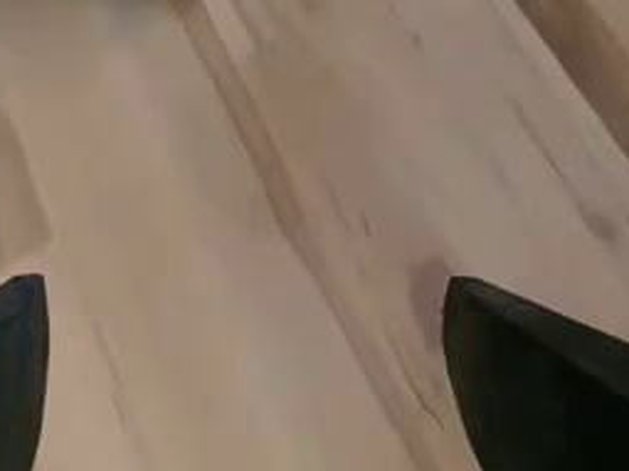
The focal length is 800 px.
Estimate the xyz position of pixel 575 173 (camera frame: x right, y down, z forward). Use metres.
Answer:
(0.073, -0.018, 0.243)

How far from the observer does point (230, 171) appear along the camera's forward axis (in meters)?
0.28

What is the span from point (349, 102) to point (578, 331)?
183 millimetres

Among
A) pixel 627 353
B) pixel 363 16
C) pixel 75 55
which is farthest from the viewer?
pixel 75 55

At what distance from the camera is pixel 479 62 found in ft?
0.84

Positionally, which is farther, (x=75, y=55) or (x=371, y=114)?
(x=75, y=55)

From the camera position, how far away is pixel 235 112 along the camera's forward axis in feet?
0.92

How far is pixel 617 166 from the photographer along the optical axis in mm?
240

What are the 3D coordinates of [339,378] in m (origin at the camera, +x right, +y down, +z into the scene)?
(0.007, 0.044, 0.256)

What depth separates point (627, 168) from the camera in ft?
0.78

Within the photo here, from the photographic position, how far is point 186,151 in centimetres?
28.5

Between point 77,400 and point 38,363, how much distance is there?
0.20 m

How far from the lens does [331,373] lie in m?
0.26

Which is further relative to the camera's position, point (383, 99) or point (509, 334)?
point (383, 99)

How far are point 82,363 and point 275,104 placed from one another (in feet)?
0.38

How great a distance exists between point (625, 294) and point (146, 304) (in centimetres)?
15.0

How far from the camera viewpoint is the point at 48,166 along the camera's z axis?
30.4cm

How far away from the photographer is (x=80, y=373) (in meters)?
0.29

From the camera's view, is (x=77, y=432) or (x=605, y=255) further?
(x=77, y=432)

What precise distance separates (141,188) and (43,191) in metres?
0.05

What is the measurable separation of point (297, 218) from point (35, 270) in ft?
0.35

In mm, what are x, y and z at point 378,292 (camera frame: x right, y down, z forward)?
(19, 17, 256)

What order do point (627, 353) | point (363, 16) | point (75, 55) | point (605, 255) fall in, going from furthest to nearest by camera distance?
1. point (75, 55)
2. point (363, 16)
3. point (605, 255)
4. point (627, 353)
